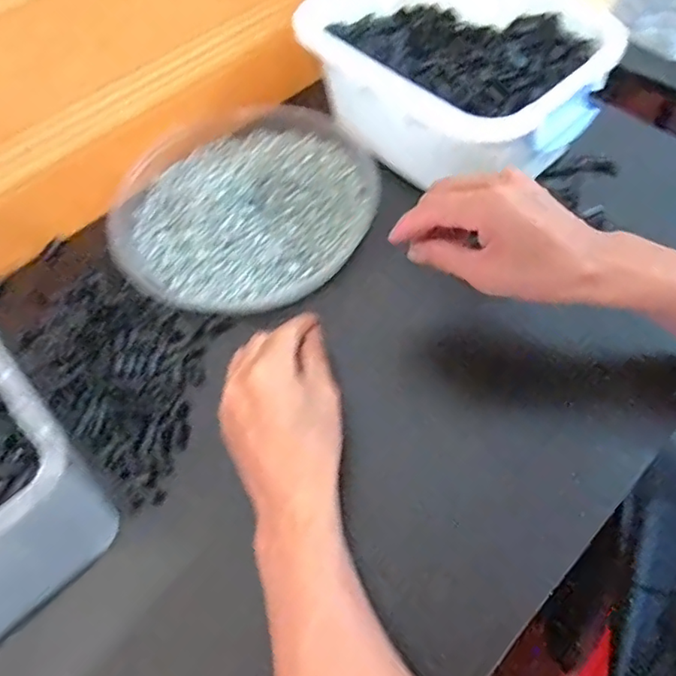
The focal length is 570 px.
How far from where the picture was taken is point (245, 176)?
1.718 ft

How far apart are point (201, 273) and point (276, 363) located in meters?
0.15

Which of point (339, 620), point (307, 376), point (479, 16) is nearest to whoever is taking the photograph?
point (339, 620)

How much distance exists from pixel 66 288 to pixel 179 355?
0.14m

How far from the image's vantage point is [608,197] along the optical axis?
0.54 meters

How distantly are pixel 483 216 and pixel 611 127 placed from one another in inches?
10.85

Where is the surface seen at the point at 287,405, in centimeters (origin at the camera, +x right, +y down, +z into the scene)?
(-3.1, 4.2, 37.3)

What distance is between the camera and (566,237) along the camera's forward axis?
0.34 m

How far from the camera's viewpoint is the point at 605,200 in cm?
54.1

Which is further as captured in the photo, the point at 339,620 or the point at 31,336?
the point at 31,336

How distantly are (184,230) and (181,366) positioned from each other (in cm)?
12.9

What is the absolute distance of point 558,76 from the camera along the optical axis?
46.3 centimetres

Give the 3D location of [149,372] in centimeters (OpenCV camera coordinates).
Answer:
(-14.7, 2.6, 46.5)

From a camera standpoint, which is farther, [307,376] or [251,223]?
[251,223]

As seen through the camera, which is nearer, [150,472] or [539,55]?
[150,472]

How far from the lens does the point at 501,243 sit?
13.52 inches

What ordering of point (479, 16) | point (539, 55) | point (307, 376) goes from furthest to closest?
point (479, 16)
point (539, 55)
point (307, 376)

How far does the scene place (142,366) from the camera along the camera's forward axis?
47.0 cm

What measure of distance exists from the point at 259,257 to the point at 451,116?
7.73 inches

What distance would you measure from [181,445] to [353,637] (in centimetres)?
19.1

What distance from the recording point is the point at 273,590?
0.34m

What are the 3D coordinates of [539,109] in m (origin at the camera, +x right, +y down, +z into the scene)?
(0.153, -0.174, 0.413)

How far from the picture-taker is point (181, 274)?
0.49 metres
